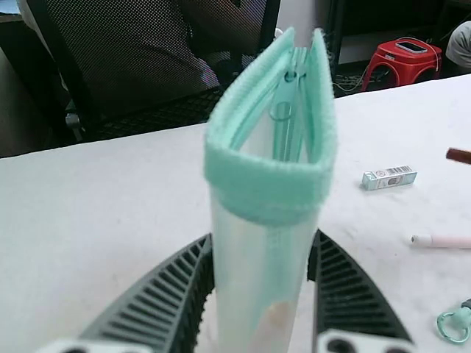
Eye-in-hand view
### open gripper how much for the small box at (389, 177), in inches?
~0.8 inches

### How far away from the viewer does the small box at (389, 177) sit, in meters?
~0.372 meters

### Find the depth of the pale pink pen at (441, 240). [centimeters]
~30.7 centimeters

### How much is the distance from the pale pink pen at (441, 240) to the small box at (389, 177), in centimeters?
~8.8 centimeters

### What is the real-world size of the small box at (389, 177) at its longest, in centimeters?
~6.0 centimeters

